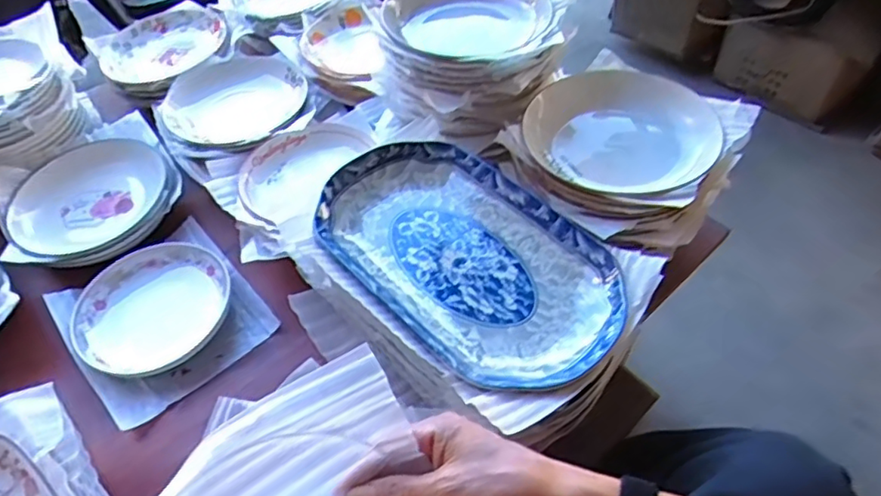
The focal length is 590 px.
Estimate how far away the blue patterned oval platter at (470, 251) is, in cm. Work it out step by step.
Endpoints: (361, 154), (591, 368)
Actual size: about 29.3 cm
Size in the image = sqrt((591 - 361)^2 + (368 - 154)^2) = 314 px
Distance from the camera = focal length * actual size / size in the image = 590 * 29.3 / 314 = 55.1 cm
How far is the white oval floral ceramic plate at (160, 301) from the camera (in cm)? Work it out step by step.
Endpoints: (73, 310), (228, 310)
Actual size: about 18.1 cm
Size in the image = 228 - 73 = 155 px
Distance from the camera = focal length * actual size / size in the image = 590 * 18.1 / 155 = 68.9 cm
